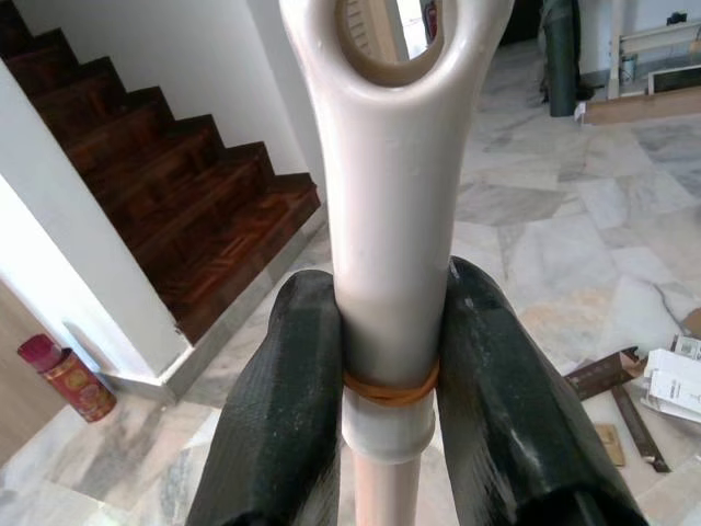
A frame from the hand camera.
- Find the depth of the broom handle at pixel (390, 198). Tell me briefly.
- Somewhere near 2.5 inches.
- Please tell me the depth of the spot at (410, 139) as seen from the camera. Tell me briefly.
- I'd say 2.4 inches.
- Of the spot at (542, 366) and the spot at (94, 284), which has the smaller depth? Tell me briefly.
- The spot at (542, 366) is nearer.
